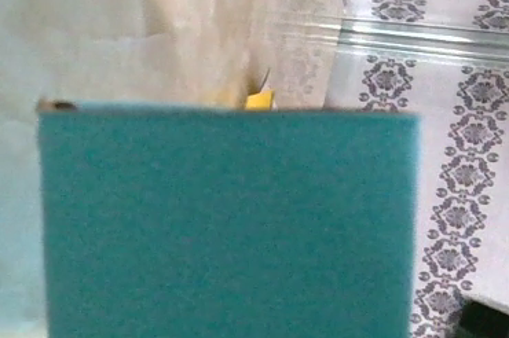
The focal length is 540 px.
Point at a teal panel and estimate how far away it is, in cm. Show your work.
Location: (226, 333)
Opposite edges: (48, 328), (407, 328)
Apparent size = 407 − 48 = 359 px
Physical size ≈ 3.3 cm
Depth = focal length × physical size ÷ apparent size = 540 × 3.3 ÷ 359 = 5.0 cm
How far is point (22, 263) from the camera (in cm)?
19.3
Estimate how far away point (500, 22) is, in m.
0.701
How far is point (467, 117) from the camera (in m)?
0.753
